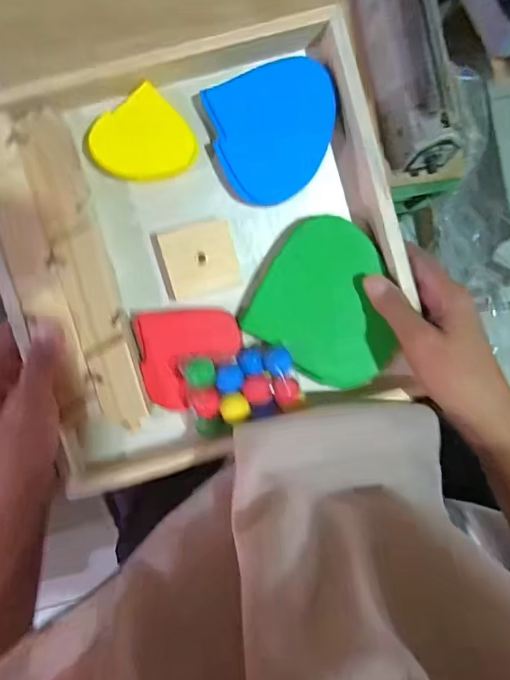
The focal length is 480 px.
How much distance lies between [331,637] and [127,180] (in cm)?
30.0

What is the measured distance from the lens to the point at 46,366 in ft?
1.010

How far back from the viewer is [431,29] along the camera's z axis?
23.25 inches

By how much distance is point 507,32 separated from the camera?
1.523 feet

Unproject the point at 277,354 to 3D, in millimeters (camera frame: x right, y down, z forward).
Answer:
(16, 11, 337)

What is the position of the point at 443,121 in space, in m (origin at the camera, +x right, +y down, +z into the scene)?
(0.232, -0.269, 0.588)

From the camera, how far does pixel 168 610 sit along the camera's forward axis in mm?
232

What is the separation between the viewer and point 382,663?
170 mm

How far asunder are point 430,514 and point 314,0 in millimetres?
728

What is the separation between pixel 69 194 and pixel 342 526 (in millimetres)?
267

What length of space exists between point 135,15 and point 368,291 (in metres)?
0.613

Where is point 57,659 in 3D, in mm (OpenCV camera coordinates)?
(-96, 155, 232)

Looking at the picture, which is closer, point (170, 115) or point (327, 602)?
point (327, 602)

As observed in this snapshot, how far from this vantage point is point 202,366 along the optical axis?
1.059 ft

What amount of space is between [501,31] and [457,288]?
0.328 metres

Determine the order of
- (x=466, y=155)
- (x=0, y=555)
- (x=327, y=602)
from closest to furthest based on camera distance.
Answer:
(x=327, y=602), (x=0, y=555), (x=466, y=155)

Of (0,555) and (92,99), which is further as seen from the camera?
(92,99)

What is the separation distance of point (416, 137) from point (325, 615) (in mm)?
578

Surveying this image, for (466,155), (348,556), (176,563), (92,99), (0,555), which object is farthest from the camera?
(466,155)

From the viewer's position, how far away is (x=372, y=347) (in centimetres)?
34.5

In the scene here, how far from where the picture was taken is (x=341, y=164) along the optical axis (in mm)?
354

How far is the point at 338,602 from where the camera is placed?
204 millimetres

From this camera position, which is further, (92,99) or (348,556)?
(92,99)
